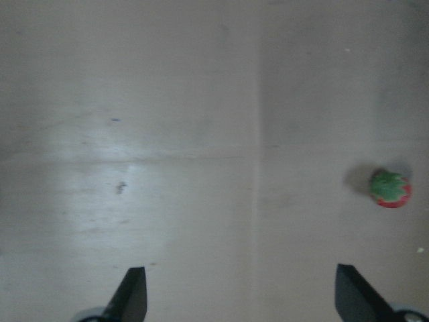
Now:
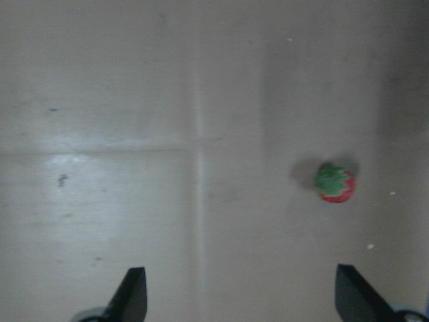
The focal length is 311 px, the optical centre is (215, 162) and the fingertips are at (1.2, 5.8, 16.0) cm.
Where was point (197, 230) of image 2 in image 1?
[251, 235]
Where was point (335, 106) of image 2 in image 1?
[390, 114]
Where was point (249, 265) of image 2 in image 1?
[299, 269]
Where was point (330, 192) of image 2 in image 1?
[387, 198]
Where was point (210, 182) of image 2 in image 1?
[265, 188]
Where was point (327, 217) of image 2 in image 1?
[381, 222]
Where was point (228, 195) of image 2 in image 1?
[282, 201]
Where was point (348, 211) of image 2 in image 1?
[400, 216]
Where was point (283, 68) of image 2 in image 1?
[340, 78]
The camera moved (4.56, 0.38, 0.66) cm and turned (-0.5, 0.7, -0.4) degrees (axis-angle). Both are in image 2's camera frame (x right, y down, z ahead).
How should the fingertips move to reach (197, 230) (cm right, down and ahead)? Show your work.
Match in image 1: (251, 235)
Lens distortion: small
Without the rotation = (251, 235) rotated by (0.5, -0.7, 0.4) degrees = (247, 232)
Disparity in x = 247 - 197 = 50 px
Pixels from centre = 247 - 215 = 32 px
Depth = (focal length * move right - pixels from centre * move ahead) / disparity = (311 * 4.56 - 32 * 0.66) / 50 = (1418.16 - 21.12) / 50 = 1397.04 / 50 = 27.9 cm
Right of the camera = (x - centre x) * depth / focal length = (197 - 215) * 27.9 / 311 = -1.6 cm
Down from the camera = (y - centre y) * depth / focal length = (230 - 162) * 27.9 / 311 = 6.1 cm
Offset = (right, down, depth) - fingertips = (-1.6, 6.1, 27.9) - (1.2, 5.8, 16.0) = (-2.8, 0.3, 11.9) cm
Is that point where the fingertips would close? no
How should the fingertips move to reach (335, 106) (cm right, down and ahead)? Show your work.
Match in image 1: (390, 114)
Lens distortion: small
Without the rotation = (390, 114) rotated by (0.5, -0.7, 0.4) degrees = (386, 113)
Disparity in x = 386 - 335 = 51 px
Pixels from centre = 386 - 215 = 171 px
Depth = (focal length * move right - pixels from centre * move ahead) / disparity = (311 * 4.56 - 171 * 0.66) / 51 = (1418.16 - 112.86) / 51 = 1305.3 / 51 = 25.6 cm
Right of the camera = (x - centre x) * depth / focal length = (335 - 215) * 25.6 / 311 = 9.9 cm
Down from the camera = (y - centre y) * depth / focal length = (106 - 162) * 25.6 / 311 = -4.6 cm
Offset = (right, down, depth) - fingertips = (9.9, -4.6, 25.6) - (1.2, 5.8, 16.0) = (8.7, -10.4, 9.6) cm
Is that point where the fingertips would close? no
